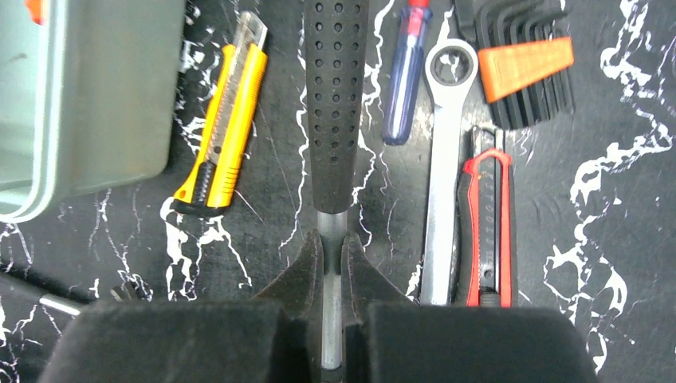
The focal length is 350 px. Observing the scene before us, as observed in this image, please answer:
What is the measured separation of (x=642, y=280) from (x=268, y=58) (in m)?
0.286

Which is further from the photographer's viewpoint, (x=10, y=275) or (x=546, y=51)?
(x=10, y=275)

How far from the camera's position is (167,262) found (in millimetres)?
268

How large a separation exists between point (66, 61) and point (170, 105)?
94 mm

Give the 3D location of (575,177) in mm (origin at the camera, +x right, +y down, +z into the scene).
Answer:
(151, -11, 218)

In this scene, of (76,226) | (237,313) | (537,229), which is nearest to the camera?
(237,313)

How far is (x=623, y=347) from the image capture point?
225 mm

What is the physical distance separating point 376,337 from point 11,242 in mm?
380

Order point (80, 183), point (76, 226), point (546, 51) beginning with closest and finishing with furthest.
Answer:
point (80, 183) → point (546, 51) → point (76, 226)

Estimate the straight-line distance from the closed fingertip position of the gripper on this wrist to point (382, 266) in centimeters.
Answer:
10.6

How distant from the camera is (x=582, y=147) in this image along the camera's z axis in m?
0.215

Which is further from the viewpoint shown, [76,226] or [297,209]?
[76,226]

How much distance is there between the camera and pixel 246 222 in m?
0.255

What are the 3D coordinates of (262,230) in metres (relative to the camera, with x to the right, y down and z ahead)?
(-0.056, 0.026, 0.254)

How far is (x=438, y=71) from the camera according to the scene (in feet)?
0.732

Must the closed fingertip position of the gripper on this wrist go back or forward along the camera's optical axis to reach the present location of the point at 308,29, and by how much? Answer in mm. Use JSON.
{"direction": "back", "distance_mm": 64}

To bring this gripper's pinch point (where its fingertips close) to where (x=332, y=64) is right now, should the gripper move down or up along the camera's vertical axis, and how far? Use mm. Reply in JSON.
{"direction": "up", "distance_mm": 52}

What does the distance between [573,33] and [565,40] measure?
1.8 centimetres

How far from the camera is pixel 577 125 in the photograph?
0.704 ft

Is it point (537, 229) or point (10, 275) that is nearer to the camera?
point (537, 229)

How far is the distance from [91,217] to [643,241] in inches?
15.57

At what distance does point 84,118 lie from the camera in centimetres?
16.2

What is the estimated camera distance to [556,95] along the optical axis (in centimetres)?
21.3

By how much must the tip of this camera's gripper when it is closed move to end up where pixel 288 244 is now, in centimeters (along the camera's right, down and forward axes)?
(-2.8, 1.8, 10.2)

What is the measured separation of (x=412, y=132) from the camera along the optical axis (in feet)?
0.755

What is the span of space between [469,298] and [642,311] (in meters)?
0.112

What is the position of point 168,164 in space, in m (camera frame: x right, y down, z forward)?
(-0.128, -0.023, 0.259)
